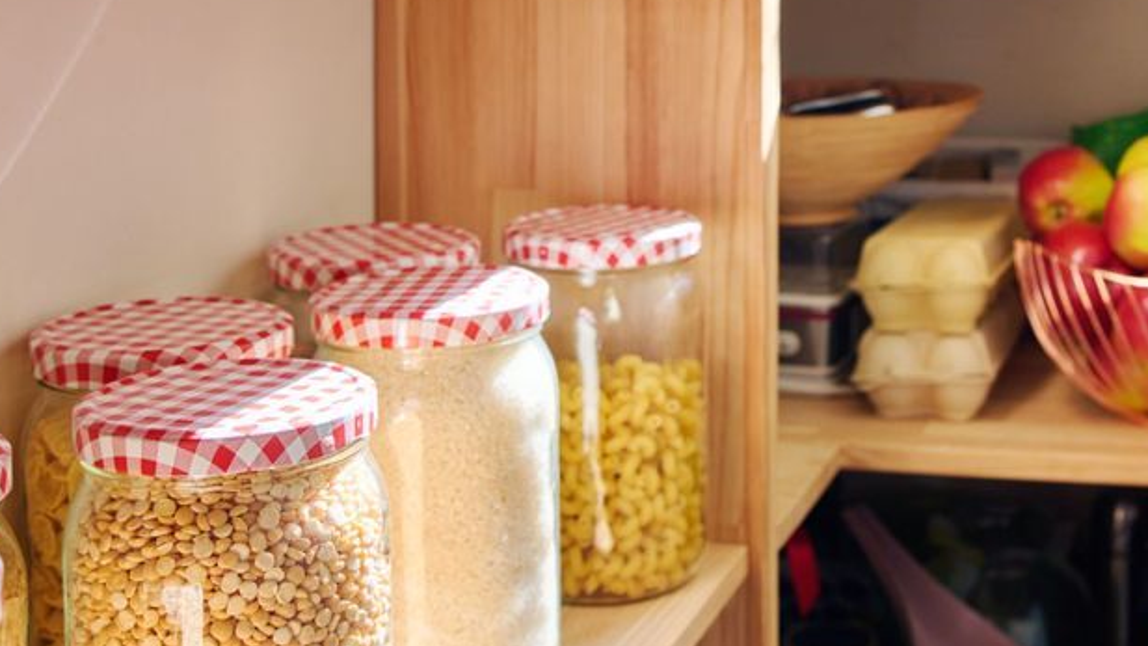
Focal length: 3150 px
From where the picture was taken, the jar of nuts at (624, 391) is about one hundred forty-five centimetres away.
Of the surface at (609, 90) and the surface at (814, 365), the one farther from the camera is the surface at (814, 365).
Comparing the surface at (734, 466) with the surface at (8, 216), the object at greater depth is the surface at (734, 466).
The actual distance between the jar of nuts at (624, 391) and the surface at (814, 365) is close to forty-two centimetres.
